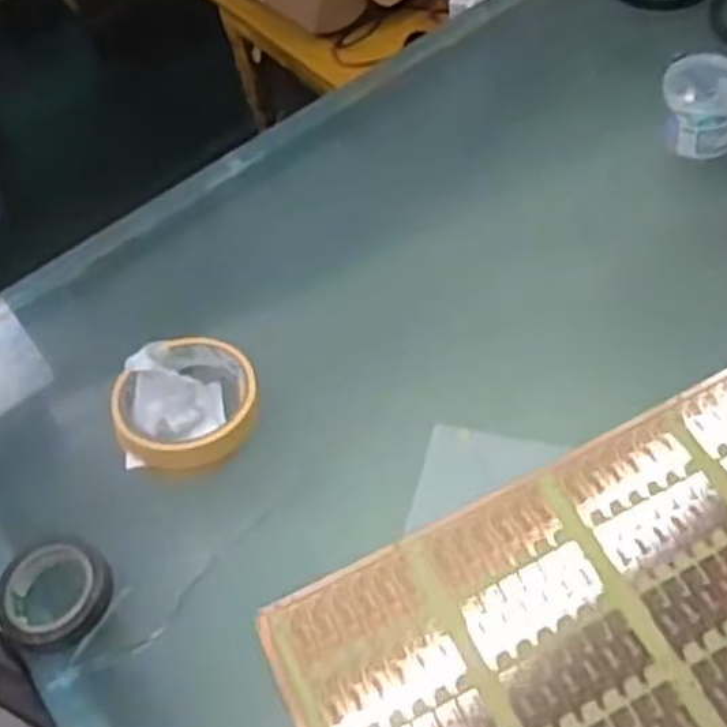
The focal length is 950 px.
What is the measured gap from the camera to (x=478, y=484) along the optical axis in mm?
574

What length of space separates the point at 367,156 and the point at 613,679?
1.486 feet

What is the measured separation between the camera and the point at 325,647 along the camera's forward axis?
527 millimetres

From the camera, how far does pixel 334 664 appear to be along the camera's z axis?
52.1cm

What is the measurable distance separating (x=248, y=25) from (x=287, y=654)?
2.917 ft

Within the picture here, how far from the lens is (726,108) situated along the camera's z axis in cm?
66.7

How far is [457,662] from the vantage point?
1.687 ft

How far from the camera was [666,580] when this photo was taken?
1.716 ft

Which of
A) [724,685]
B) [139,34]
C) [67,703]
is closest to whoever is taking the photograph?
[724,685]

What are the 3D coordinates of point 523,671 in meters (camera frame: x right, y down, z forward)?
(0.083, 0.157, 0.506)

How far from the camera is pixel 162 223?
2.462ft

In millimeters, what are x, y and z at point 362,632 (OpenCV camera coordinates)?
(0, 143, 531)

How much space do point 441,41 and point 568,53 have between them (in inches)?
4.61

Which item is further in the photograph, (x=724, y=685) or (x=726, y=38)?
(x=726, y=38)

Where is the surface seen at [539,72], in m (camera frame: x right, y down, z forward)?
(0.146, -0.241, 0.764)

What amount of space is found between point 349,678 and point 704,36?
0.564 meters

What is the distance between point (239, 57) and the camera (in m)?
1.287

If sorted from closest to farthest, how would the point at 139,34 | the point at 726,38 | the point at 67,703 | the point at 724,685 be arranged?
1. the point at 724,685
2. the point at 67,703
3. the point at 726,38
4. the point at 139,34

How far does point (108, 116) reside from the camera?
1971mm

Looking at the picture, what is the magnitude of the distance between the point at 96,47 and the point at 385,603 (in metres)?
1.681

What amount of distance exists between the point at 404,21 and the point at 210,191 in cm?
49.5

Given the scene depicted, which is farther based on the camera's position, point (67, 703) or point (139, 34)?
point (139, 34)
